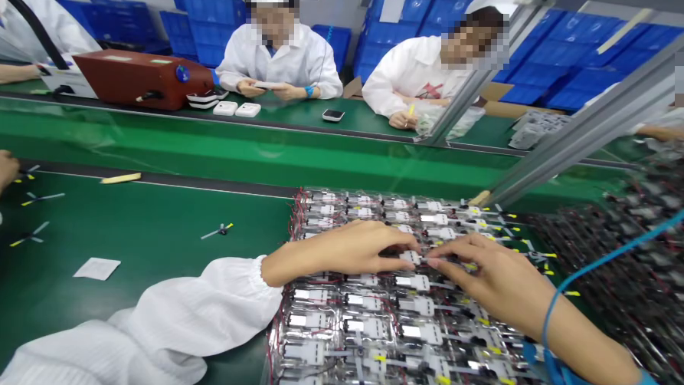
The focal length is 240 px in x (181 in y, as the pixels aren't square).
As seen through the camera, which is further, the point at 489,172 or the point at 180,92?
the point at 489,172

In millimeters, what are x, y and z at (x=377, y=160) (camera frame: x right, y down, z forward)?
(133, -166, 942)

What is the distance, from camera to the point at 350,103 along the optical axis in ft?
3.318

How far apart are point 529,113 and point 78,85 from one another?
1563 mm

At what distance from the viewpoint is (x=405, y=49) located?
87.1cm

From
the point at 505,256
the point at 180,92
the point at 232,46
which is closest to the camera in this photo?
the point at 505,256

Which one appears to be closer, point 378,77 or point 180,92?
point 180,92

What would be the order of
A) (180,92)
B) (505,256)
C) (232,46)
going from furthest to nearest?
(232,46), (180,92), (505,256)

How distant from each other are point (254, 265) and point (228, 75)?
1.012m

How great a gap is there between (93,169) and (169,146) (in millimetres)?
521

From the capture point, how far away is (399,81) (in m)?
0.966

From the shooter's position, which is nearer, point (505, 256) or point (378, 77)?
point (505, 256)

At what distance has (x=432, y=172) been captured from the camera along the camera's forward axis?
2.814 ft

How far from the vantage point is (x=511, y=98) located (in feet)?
11.973

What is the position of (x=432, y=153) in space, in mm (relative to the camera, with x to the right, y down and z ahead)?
(285, -168, 800)

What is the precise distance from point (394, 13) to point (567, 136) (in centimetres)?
289.7

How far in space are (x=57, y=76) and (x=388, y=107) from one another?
40.60 inches

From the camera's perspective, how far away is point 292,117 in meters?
0.892

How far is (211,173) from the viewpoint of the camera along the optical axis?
3.414 ft

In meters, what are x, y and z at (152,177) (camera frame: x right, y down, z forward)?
(-0.399, -0.041, 0.461)

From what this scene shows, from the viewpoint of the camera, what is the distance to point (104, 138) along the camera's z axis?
0.858m

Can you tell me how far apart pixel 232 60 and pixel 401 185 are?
93.7 centimetres

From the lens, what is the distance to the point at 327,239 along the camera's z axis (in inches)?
10.62
